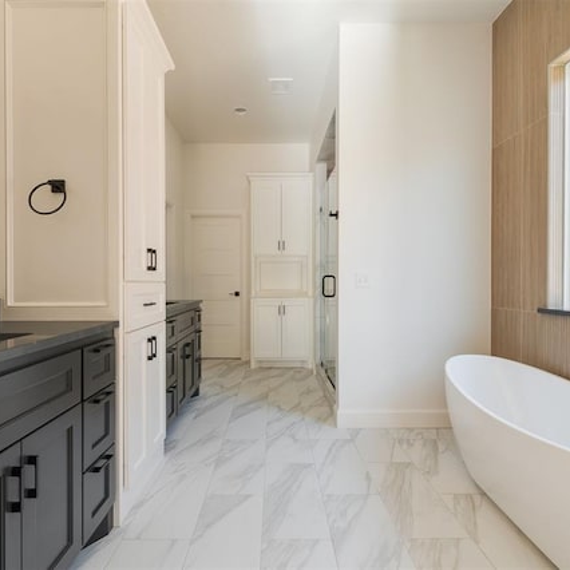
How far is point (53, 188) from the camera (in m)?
1.651
